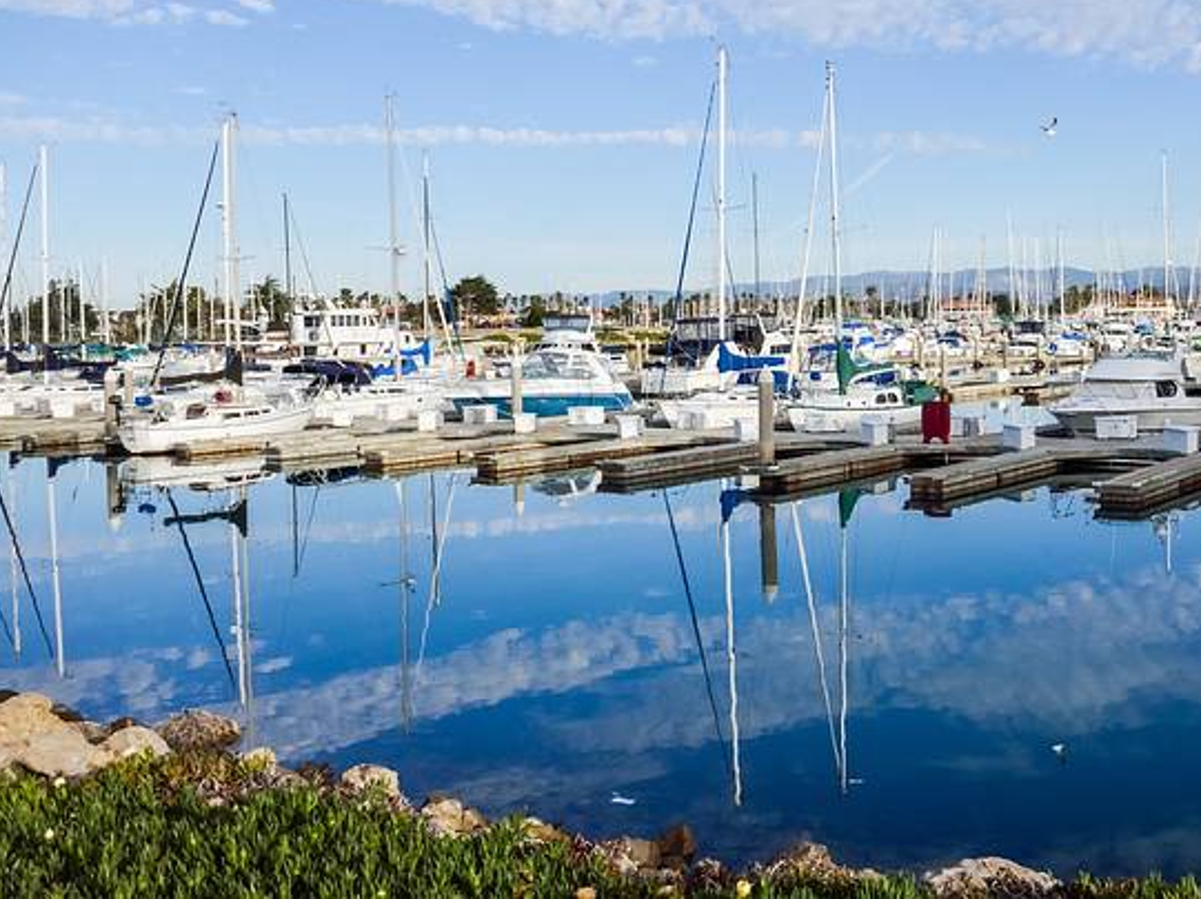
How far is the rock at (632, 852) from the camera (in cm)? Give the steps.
Endpoints: (597, 847), (659, 847)
Physical size ≈ 37.3 cm
Apparent size = 659 - 597 = 62 px
Focal length ≈ 1510 px
Distance = focal length · physical size / apparent size = 1510 · 37.3 / 62 = 908.4 cm
